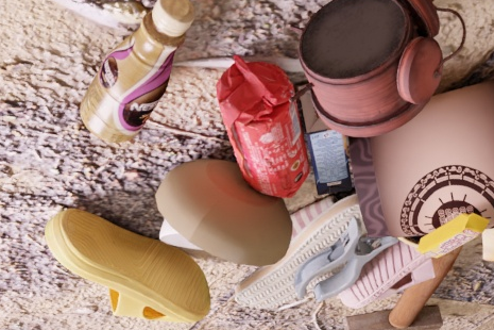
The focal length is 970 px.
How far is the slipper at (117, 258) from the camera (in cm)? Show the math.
Edge pixels: (45, 239), (210, 307)
Actual span parallel to the image plane ~ 21.3 cm
Span in pixels = sqrt((210 - 45)**2 + (307 - 239)**2) = 178 px
Depth = focal length * actual span / span in pixels = 970 * 21.3 / 178 = 116.1 cm
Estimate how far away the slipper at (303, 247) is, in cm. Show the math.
Edge pixels: (348, 196), (259, 309)
Actual span parallel to the image plane ~ 18.3 cm
Span in pixels = sqrt((348 - 259)**2 + (309 - 196)**2) = 144 px
Depth = focal length * actual span / span in pixels = 970 * 18.3 / 144 = 123.3 cm
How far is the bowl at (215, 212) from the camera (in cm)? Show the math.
Edge pixels: (158, 210), (288, 210)
Actual span parallel to the image plane ~ 13.7 cm
Span in pixels = 288 - 158 = 130 px
Depth = focal length * actual span / span in pixels = 970 * 13.7 / 130 = 102.2 cm
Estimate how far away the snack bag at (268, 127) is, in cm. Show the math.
Edge pixels: (248, 61), (276, 197)
Actual span parallel to the image plane ~ 13.8 cm
Span in pixels = sqrt((276 - 248)**2 + (197 - 61)**2) = 139 px
Depth = focal length * actual span / span in pixels = 970 * 13.8 / 139 = 96.3 cm
